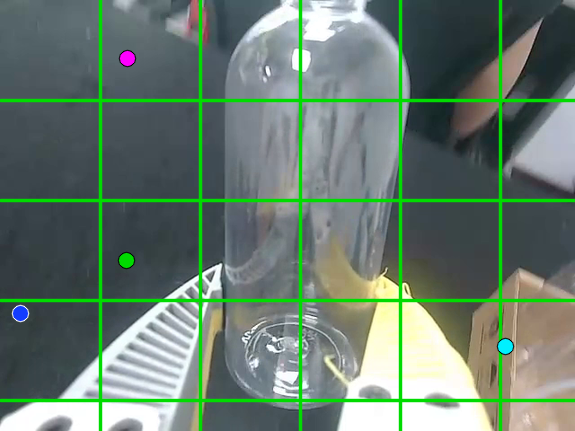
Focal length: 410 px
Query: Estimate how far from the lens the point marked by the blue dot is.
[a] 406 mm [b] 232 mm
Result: b
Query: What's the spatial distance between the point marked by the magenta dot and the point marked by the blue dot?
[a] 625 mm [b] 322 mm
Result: b
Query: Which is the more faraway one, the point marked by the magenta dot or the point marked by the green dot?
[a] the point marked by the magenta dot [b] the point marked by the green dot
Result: a
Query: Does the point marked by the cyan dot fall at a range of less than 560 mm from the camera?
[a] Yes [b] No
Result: a
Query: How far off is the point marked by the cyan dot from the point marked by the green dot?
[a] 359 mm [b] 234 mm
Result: b
